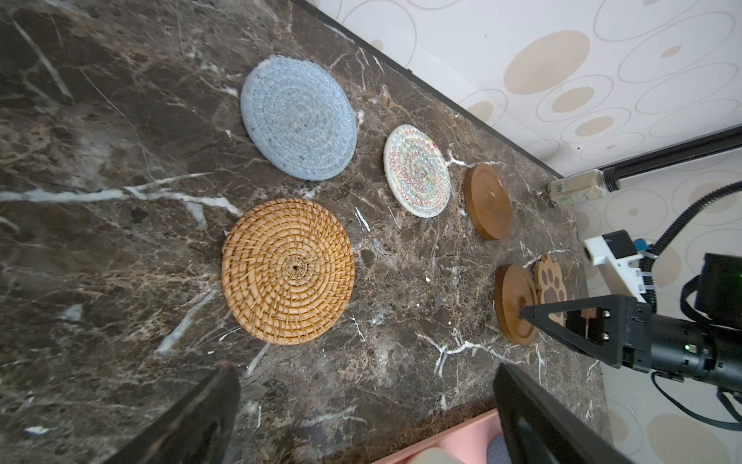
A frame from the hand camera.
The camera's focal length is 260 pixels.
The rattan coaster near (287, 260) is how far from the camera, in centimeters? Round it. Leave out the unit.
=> 20
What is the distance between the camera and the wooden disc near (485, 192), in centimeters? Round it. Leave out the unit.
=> 38
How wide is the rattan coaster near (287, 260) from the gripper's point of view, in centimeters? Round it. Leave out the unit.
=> 10
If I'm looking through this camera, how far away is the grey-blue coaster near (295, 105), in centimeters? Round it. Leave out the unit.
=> 23
